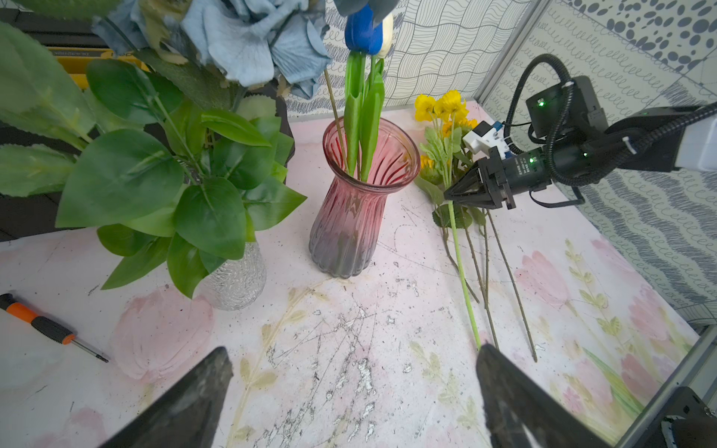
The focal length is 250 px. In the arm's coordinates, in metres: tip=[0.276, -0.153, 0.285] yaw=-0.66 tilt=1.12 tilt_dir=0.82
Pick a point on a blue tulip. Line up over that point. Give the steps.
Blue tulip: pixel (364, 38)
Where the gripper would land: (311, 401)
Gap right in the image: about 0.004 m
Gap up in the image: about 0.215 m
Image right, in the arm's axes = (cos(yaw), sin(yaw)) = (cos(-0.66), sin(-0.66)) = (0.790, -0.613)
Image up, in the arm's axes = (-sin(yaw), cos(yaw)) = (0.613, 0.790)
Move = gap right * image right + gap up * image up = 0.004 * (0.790, -0.613) + 0.215 * (0.613, 0.790) = (0.135, 0.167) m
New position = tip + move = (0.276, -0.153) + (0.135, 0.167) = (0.411, 0.014) m
Distance to move = sqrt(0.135^2 + 0.167^2) = 0.215 m
Lined up already (within 0.02 m)? 0.215 >= 0.02, so no
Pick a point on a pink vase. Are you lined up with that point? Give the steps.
Pink vase: pixel (347, 224)
Where the gripper would land: (311, 401)
Gap right in the image: about 0.019 m
Gap up in the image: about 0.158 m
Image right, in the arm's axes = (cos(yaw), sin(yaw)) = (cos(-0.66), sin(-0.66)) = (0.790, -0.613)
Image up, in the arm's axes = (-sin(yaw), cos(yaw)) = (0.613, 0.790)
Move = gap right * image right + gap up * image up = 0.019 * (0.790, -0.613) + 0.158 * (0.613, 0.790) = (0.112, 0.113) m
New position = tip + move = (0.276, -0.153) + (0.112, 0.113) = (0.388, -0.040) m
Distance to move = sqrt(0.112^2 + 0.113^2) = 0.159 m
Lined up (within 0.02 m)? 0.159 >= 0.02, so no
